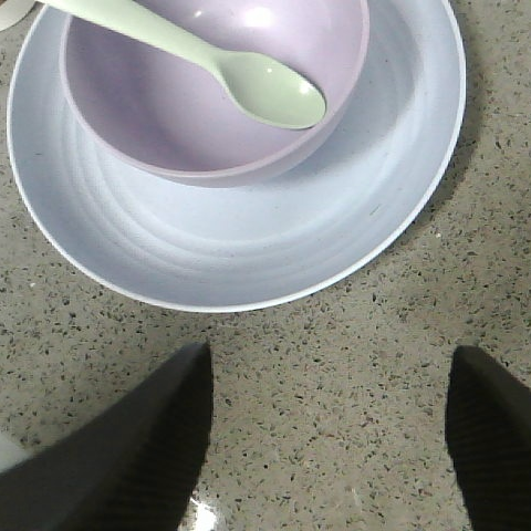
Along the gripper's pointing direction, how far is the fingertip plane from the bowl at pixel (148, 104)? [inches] 6.9 in
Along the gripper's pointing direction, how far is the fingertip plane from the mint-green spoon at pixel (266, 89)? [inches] 7.0 in
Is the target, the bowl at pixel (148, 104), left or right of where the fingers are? left
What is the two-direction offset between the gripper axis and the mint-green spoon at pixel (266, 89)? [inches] left by 1.2 in, then up by 1.8 in
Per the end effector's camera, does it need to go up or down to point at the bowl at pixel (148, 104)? up
